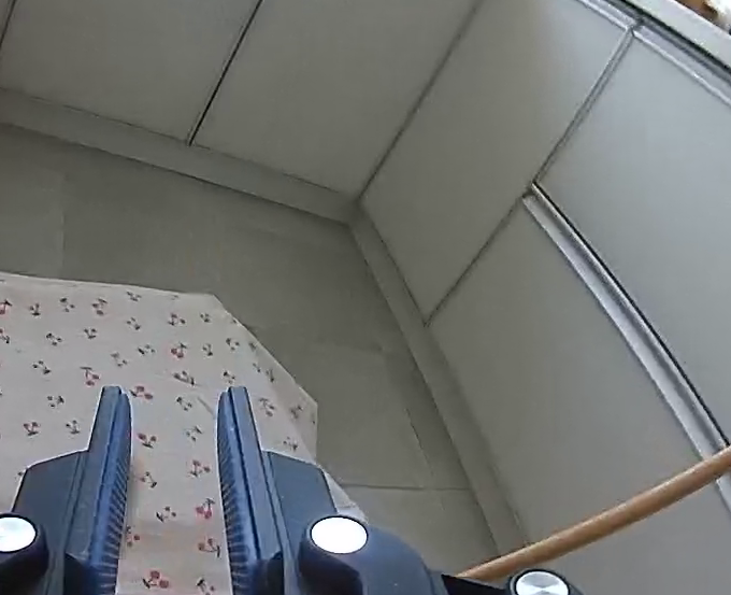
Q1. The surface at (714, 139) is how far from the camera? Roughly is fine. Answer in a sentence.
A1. The distance between the lens and the surface at (714, 139) is 31 inches.

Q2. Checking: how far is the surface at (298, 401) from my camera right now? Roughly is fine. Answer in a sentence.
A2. The camera is separated from the surface at (298, 401) by 25 inches.

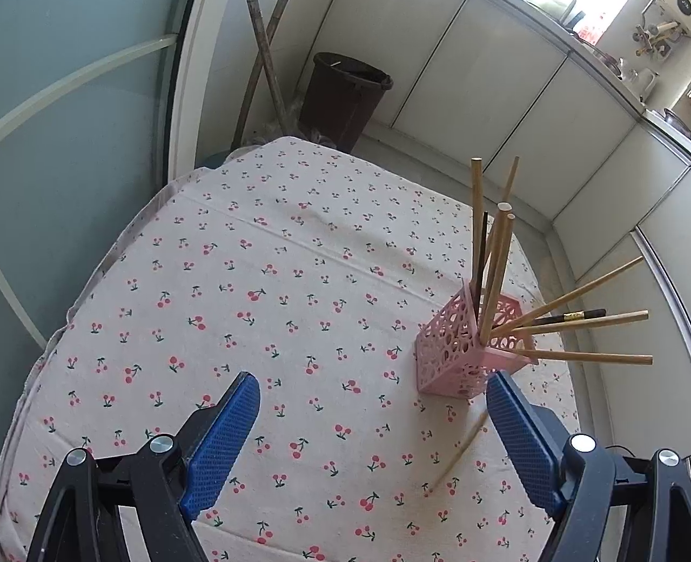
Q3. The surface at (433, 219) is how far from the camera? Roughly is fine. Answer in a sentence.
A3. The distance between the lens and the surface at (433, 219) is 20 inches.

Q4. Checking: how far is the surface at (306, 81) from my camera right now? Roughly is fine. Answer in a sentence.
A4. The camera is separated from the surface at (306, 81) by 42 inches.

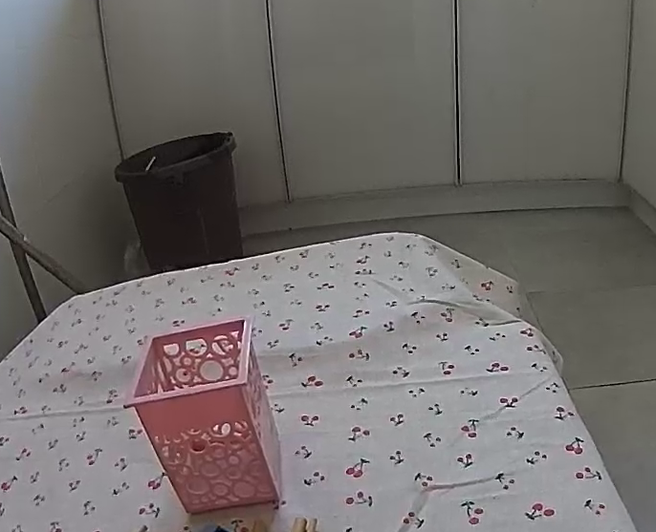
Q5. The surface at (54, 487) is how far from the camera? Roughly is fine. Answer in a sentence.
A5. The distance between the lens and the surface at (54, 487) is 16 inches.

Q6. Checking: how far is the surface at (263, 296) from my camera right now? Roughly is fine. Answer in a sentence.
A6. The camera is separated from the surface at (263, 296) by 24 inches.

